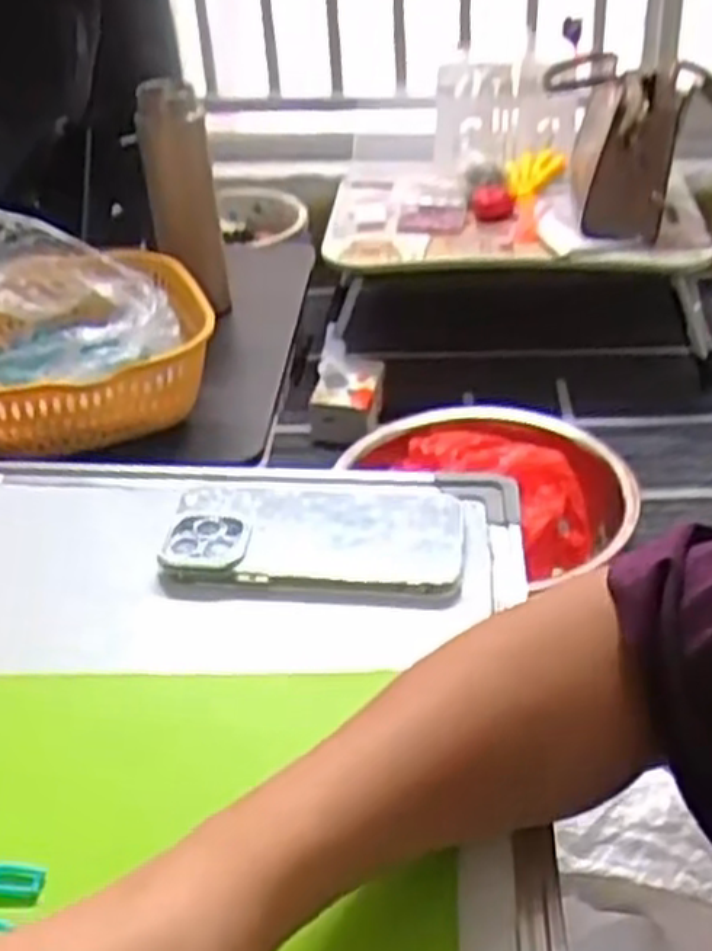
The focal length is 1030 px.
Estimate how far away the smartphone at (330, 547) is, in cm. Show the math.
Edge pixels: (164, 537), (463, 541)
Actual span across the line of sight ≈ 17.1 cm
Span in the image = √((463 - 164)² + (541 - 537)²) = 299 px
Distance = focal length × actual span / span in the image = 1030 × 17.1 / 299 = 58.9 cm
